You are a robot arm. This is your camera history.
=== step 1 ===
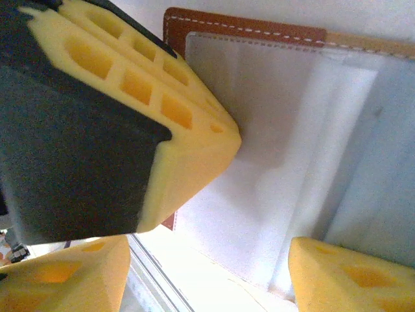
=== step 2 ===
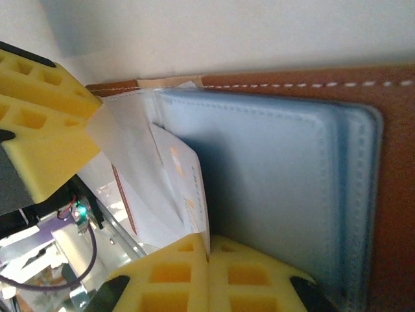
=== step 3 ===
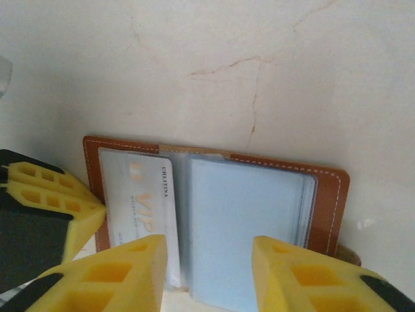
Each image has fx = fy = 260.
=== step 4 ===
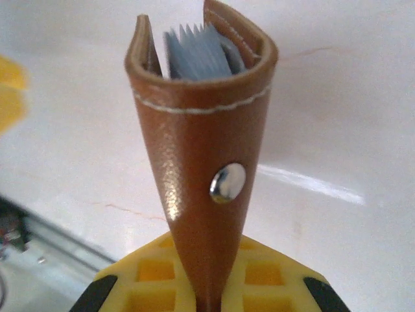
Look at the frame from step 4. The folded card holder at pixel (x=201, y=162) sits 5 centimetres from the camera.
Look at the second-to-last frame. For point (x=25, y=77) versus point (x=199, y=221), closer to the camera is point (x=199, y=221).
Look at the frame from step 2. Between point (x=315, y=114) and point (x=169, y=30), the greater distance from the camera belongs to point (x=169, y=30).
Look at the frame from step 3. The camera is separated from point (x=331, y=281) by 7 centimetres.
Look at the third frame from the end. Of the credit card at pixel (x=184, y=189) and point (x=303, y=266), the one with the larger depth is the credit card at pixel (x=184, y=189).
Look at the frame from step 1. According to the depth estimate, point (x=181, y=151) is 6 centimetres from the camera.
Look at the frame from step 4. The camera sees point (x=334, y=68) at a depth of 13 centimetres.
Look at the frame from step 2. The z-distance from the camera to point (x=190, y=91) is 8 centimetres.
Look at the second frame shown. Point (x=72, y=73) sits 17 centimetres from the camera.
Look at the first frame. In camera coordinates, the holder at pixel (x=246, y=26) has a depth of 8 centimetres.
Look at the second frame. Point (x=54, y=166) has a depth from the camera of 11 centimetres.
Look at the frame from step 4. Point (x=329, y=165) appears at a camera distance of 15 centimetres.
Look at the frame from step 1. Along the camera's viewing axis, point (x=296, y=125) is 8 centimetres out.
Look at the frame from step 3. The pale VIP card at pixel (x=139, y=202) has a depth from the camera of 16 centimetres.
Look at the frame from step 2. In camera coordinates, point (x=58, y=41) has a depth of 16 centimetres.
